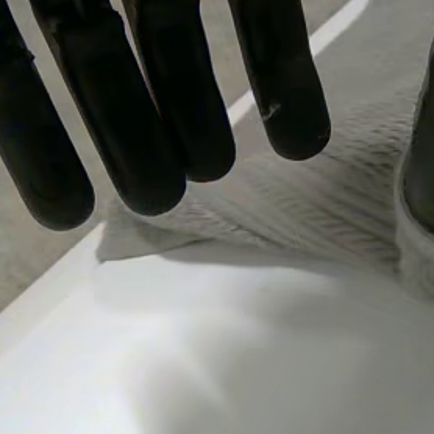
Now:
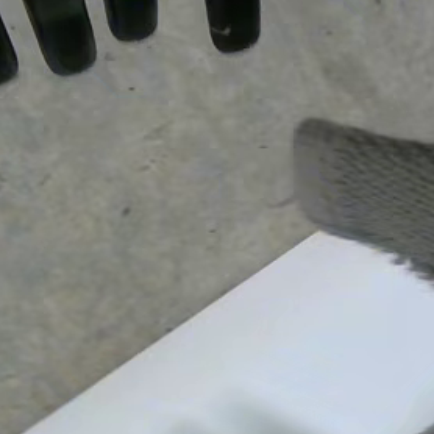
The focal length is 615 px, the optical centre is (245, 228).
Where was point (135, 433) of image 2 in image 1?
[81, 291]
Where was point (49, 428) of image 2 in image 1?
[23, 301]
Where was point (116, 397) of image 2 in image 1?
[71, 268]
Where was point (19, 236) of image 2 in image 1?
out of view
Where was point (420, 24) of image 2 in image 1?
out of view
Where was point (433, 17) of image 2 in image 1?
out of view
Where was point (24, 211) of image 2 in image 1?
out of view
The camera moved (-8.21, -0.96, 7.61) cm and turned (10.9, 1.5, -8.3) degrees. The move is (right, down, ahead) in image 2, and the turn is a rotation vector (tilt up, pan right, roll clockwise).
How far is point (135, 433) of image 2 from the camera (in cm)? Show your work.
Same point in image 1: (81, 291)
Lens distortion: small
Without the rotation = (81, 291) rotated by (-10.9, -1.5, 8.3) degrees = (41, 386)
Disparity in x = 41 - 135 = -94 px
Pixels from centre = 41 - 245 = -204 px
Depth = (focal length * move right - pixels from centre * move ahead) / disparity = (615 * (-8.21) - (-204) * 7.61) / (-94) = (-5049.15 - (-1552.44)) / (-94) = -3496.71 / (-94) = 37.2 cm
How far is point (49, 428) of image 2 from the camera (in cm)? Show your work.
Same point in image 1: (23, 301)
Lens distortion: small
Without the rotation = (23, 301) rotated by (-10.9, -1.5, 8.3) degrees = (-21, 389)
Disparity in x = -21 - 49 = -70 px
Pixels from centre = -21 - 245 = -266 px
Depth = (focal length * move right - pixels from centre * move ahead) / disparity = (615 * (-8.21) - (-266) * 7.61) / (-70) = (-5049.15 - (-2024.26)) / (-70) = -3024.89 / (-70) = 43.2 cm
